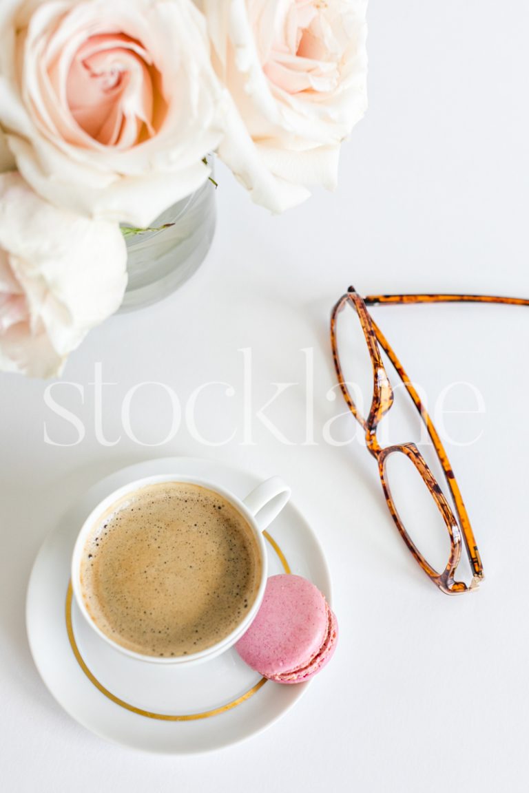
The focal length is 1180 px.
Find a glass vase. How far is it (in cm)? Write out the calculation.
Pixel: (169, 249)
Edges: (120, 312), (214, 186)
Span in the image = sqrt((214 - 120)^2 + (312 - 186)^2) = 157 px
Actual span ≈ 7.8 cm
Distance = focal length * actual span / span in the image = 1180 * 7.8 / 157 = 58.6 cm
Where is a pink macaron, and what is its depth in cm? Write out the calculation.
Pixel: (290, 631)
Edges: (277, 681), (305, 578)
Span in the image = sqrt((305 - 277)^2 + (681 - 578)^2) = 107 px
Actual span ≈ 4.7 cm
Distance = focal length * actual span / span in the image = 1180 * 4.7 / 107 = 51.8 cm
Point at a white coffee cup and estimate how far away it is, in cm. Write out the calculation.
Pixel: (252, 515)
Edges: (81, 613), (288, 497)
Span in the image = sqrt((288 - 81)^2 + (613 - 497)^2) = 237 px
Actual span ≈ 10.4 cm
Distance = focal length * actual span / span in the image = 1180 * 10.4 / 237 = 51.8 cm
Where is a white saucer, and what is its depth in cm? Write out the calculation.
Pixel: (150, 686)
Edges: (62, 705), (314, 536)
Span in the image = sqrt((314 - 62)^2 + (705 - 536)^2) = 303 px
Actual span ≈ 13.5 cm
Distance = focal length * actual span / span in the image = 1180 * 13.5 / 303 = 52.6 cm
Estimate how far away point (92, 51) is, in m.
0.39
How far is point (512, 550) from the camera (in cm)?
57.1
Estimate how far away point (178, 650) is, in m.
0.50
